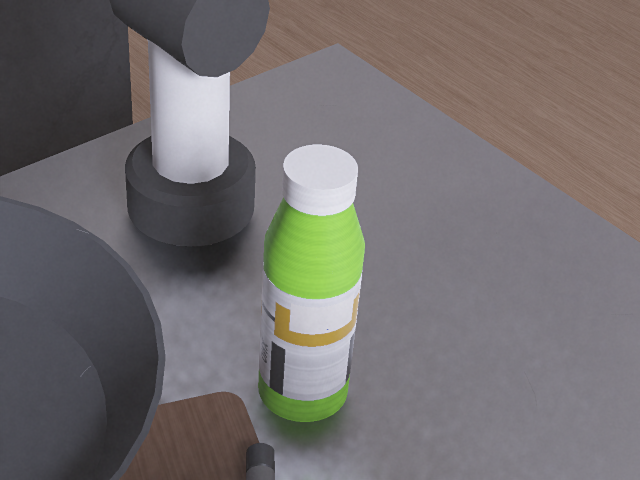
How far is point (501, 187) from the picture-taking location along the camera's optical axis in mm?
674

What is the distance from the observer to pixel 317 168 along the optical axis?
459mm

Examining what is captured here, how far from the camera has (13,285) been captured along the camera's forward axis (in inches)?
22.36

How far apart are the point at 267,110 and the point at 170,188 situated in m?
0.140

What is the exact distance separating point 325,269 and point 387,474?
0.104 meters

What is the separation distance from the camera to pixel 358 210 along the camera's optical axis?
2.131ft

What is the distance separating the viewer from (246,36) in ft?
1.815

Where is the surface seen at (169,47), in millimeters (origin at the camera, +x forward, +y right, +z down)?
(538, -71, -90)

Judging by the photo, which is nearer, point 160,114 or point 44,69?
point 160,114

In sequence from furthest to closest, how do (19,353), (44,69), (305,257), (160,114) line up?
1. (44,69)
2. (160,114)
3. (19,353)
4. (305,257)

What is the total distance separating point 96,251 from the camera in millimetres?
545

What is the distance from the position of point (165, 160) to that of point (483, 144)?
212 millimetres

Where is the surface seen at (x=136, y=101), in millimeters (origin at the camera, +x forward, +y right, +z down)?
(2040, -326, -246)

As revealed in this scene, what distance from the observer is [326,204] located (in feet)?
1.489

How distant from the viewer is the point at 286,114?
2.353 feet

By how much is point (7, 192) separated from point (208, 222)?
0.406 feet

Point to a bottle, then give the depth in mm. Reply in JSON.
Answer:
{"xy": [311, 286], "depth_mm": 474}

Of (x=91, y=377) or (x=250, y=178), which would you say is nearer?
(x=91, y=377)
